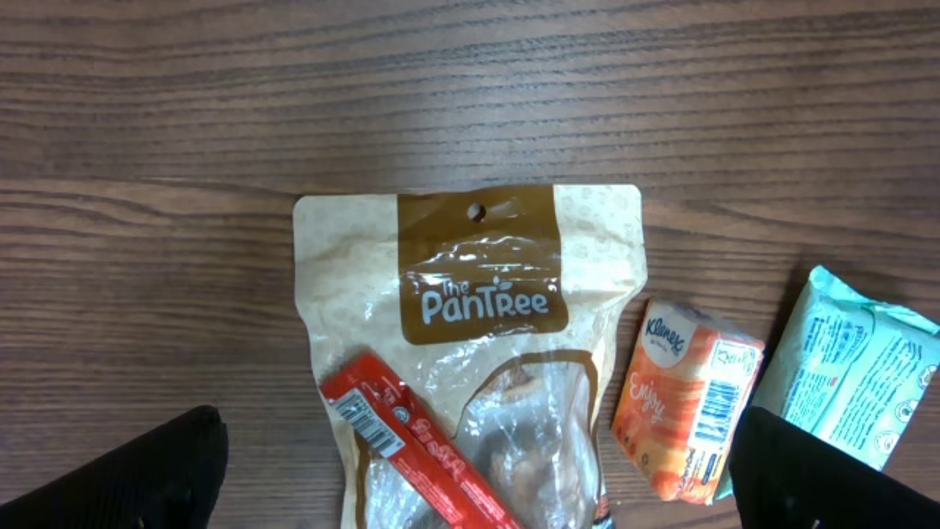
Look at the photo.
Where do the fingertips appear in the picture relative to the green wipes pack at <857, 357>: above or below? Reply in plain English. The fingertips appear below the green wipes pack at <857, 357> in the picture.
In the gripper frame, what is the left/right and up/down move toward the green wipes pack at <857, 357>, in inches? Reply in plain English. The in-plane displacement from the gripper axis to the green wipes pack at <857, 357> amounts to 7.3 in right and 2.7 in down.
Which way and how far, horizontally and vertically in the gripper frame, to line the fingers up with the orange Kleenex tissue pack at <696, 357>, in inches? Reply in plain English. To center the orange Kleenex tissue pack at <696, 357> on the tool axis, the gripper moves 3.5 in right and 1.7 in down.
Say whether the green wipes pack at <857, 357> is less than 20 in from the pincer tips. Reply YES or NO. YES.
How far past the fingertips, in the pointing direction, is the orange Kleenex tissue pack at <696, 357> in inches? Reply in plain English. About 3.3 in.
